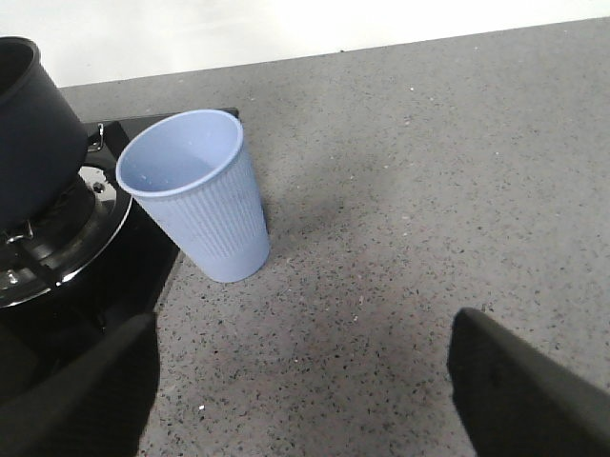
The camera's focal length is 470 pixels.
Q1. what's the forward distance to the light blue ribbed cup at <187, 170> from the fingertips along the gripper's axis
Reply in plain English.
A1. 0.231m in the pointing direction.

Q2. lateral offset of the light blue ribbed cup at <187, 170> from the end effector's fingertips. Reply in plain English.
A2. 0.085m to the left.

